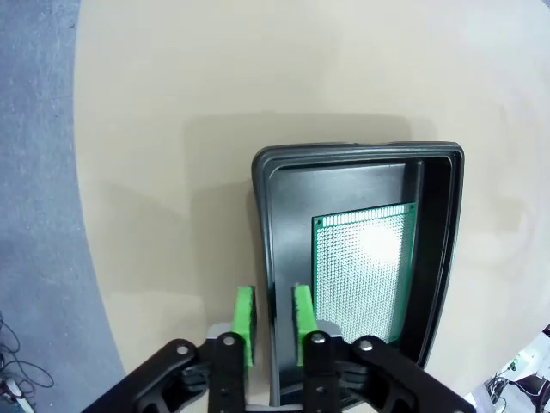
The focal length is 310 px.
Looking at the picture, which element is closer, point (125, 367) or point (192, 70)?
point (192, 70)

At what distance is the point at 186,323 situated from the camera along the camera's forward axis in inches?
6.79

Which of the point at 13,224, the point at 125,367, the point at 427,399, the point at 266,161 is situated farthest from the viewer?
the point at 13,224

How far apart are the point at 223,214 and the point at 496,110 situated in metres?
0.252

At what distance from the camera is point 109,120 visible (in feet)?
0.430

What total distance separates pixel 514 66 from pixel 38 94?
1.176m

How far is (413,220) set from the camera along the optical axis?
20.4 cm

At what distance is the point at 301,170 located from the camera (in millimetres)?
165

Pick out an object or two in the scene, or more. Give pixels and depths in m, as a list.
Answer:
- ESD tray [434,258]: 0.194 m

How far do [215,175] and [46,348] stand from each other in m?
1.381

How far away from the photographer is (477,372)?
34.4 cm

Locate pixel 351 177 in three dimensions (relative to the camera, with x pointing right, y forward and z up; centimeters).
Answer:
(4.5, 17.8, 1.9)

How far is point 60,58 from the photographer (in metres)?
0.746

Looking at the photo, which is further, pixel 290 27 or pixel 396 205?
pixel 396 205

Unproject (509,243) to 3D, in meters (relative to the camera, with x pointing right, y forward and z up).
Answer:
(0.263, 0.275, -0.037)

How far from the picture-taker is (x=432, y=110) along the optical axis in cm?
19.2

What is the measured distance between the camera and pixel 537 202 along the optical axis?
285 mm

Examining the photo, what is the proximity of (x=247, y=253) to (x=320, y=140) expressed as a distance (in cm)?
7.6
